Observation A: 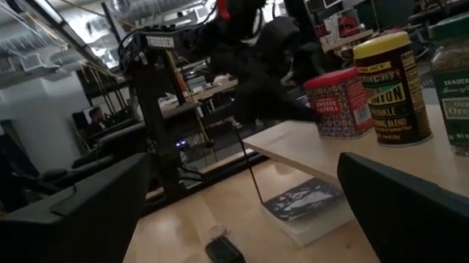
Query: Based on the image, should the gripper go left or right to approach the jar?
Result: right
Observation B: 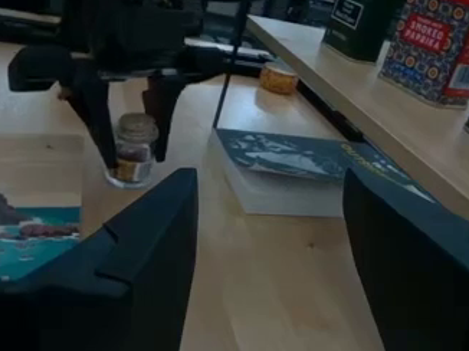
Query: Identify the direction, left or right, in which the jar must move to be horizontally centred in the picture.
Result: right
